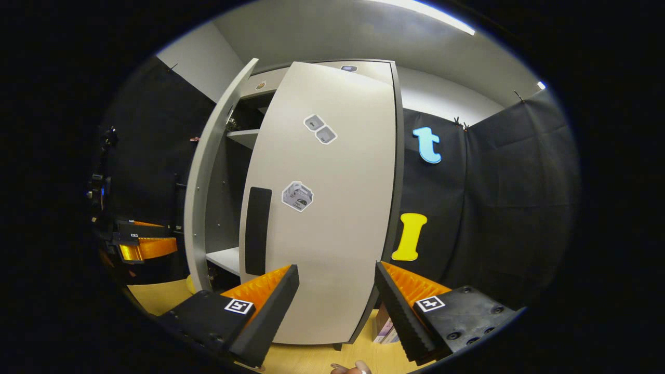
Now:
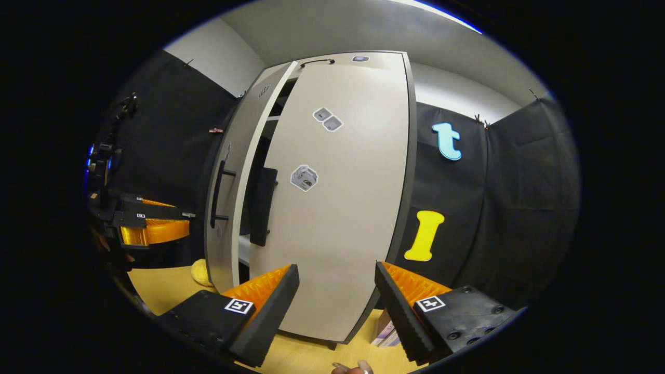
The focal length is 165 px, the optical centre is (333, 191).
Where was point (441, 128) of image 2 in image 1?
[421, 132]
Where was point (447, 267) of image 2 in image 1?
[433, 265]
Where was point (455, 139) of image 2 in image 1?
[435, 142]
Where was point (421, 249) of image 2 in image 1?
[407, 249]
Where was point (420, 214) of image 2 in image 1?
[403, 216]
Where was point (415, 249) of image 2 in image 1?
[401, 249]
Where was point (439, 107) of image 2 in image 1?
[420, 111]
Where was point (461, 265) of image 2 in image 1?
[447, 261]
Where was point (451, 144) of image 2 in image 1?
[431, 148]
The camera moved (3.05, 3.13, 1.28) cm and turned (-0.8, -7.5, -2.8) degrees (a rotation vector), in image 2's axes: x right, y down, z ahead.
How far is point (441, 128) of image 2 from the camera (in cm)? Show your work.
In image 1: (421, 132)
Lens distortion: too large to triangulate
Estimated depth ≈ 75.6 cm
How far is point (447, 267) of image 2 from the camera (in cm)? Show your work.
In image 1: (433, 265)
Lens distortion: too large to triangulate
Estimated depth ≈ 66.5 cm
